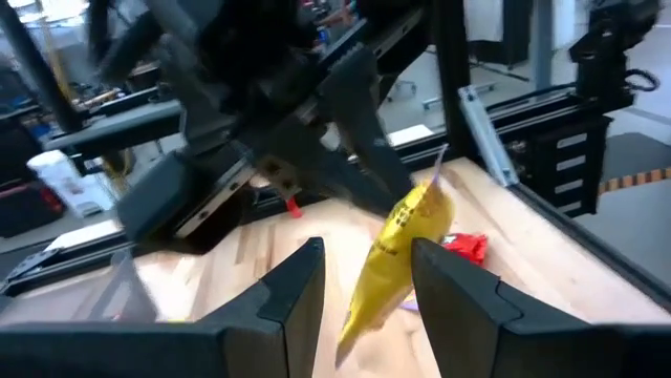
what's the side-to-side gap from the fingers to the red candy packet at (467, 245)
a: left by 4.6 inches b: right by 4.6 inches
b: right by 4.6 inches
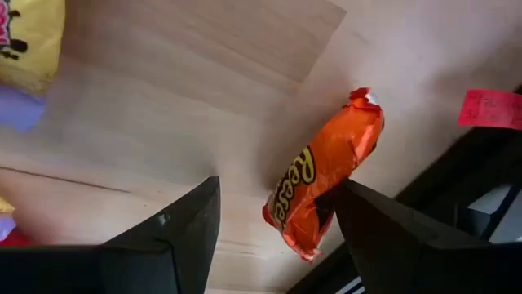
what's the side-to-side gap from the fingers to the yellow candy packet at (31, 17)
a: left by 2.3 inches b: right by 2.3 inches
a: left by 2.3 inches
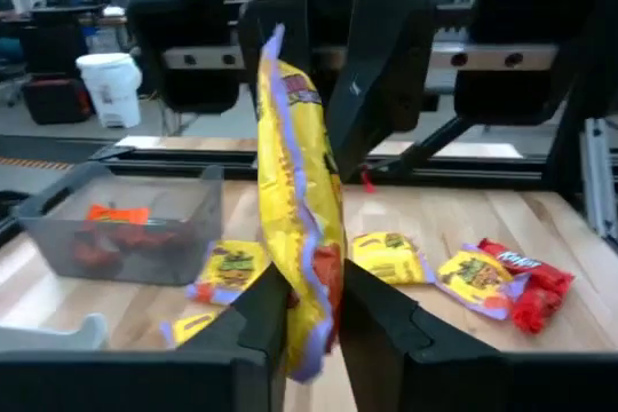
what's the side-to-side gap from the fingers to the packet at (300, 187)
Left by 0.2 inches
